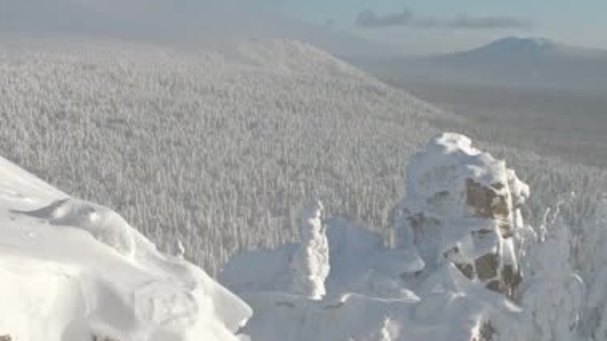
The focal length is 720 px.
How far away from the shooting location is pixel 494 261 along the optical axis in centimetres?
3801

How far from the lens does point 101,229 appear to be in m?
11.1

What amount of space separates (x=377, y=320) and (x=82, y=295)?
22.2 meters

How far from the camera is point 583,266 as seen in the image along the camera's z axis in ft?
90.6

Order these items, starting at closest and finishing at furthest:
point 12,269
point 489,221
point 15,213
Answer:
point 12,269 < point 15,213 < point 489,221

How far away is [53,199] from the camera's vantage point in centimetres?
1328

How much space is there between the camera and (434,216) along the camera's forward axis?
40.0 metres

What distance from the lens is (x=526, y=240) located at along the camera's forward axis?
42.9 metres

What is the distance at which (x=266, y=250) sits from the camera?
4123 cm

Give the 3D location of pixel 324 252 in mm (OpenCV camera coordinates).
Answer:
(1055, 4103, 36226)

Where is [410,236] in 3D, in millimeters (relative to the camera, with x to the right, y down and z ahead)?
(6184, 3783, 41413)

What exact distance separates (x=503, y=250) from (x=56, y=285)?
32532 millimetres

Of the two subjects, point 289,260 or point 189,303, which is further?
point 289,260

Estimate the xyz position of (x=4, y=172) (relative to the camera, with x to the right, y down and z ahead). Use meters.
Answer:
(-5.52, 0.03, 13.55)

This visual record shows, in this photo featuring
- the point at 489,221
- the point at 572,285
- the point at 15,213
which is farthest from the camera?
the point at 489,221

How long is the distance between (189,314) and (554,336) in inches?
614

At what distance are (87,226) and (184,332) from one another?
9.04 ft

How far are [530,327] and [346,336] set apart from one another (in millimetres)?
9477

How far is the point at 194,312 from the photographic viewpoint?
31.8 feet

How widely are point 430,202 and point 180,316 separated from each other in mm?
32156

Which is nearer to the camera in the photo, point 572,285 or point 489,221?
point 572,285

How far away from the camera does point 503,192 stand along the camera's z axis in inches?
1549

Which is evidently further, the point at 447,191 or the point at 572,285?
the point at 447,191
